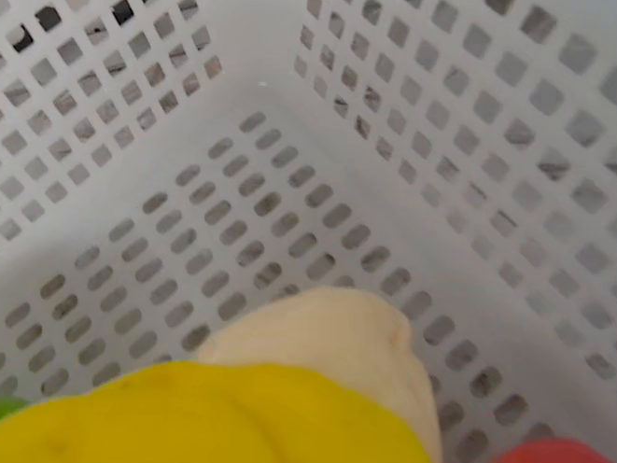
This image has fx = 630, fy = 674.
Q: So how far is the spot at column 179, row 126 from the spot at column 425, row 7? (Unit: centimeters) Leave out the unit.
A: 10.0
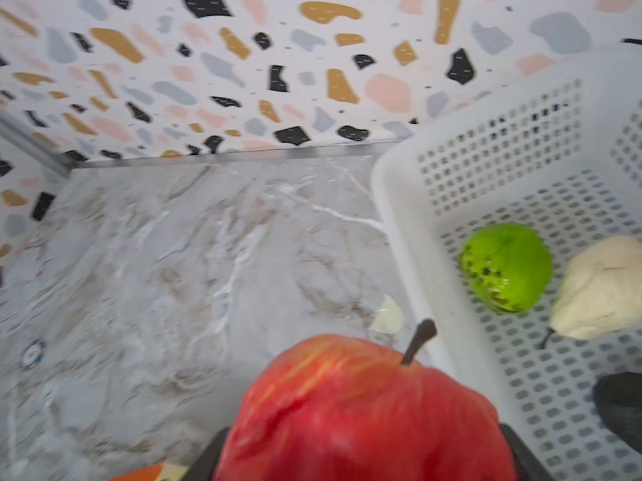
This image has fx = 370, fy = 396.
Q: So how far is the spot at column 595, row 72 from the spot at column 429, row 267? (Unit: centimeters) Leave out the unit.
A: 22.2
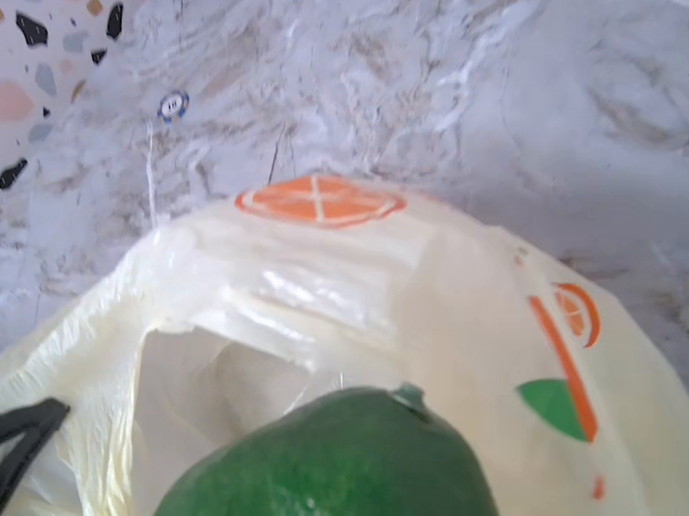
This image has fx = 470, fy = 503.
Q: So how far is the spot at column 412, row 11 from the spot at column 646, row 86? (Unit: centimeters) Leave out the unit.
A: 21.6
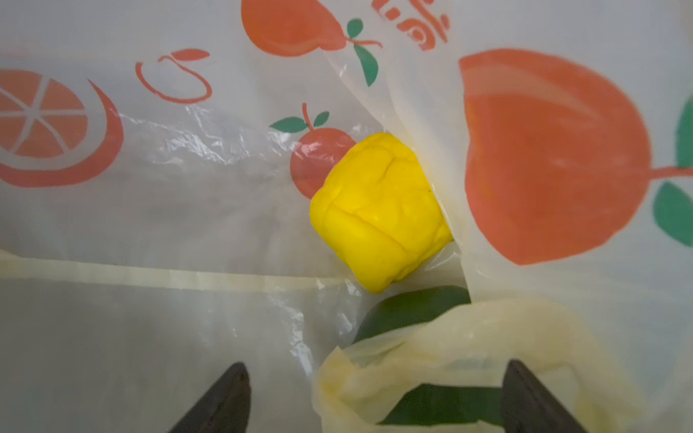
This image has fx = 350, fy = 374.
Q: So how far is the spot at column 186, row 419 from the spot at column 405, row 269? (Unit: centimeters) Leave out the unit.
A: 9.9
